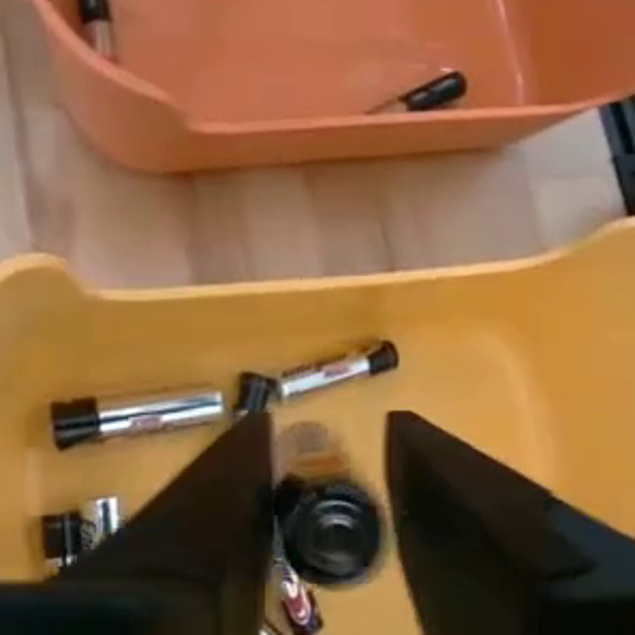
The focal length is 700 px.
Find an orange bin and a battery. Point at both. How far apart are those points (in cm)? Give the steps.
Orange bin: at (281, 28), depth ≈ 25.7 cm
Battery: at (90, 417), depth ≈ 20.4 cm
Offset across the image ≈ 14.9 cm
Depth offset = 25.7 - 20.4 = 5.3 cm
Straight-line distance = √(offset across the image² + depth offset²) = √(14.9² + 5.3²) = 15.8 cm
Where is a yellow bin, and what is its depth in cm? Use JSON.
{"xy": [556, 343], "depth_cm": 23.7}
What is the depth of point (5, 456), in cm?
19.4
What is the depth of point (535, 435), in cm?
24.2
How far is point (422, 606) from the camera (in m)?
0.086
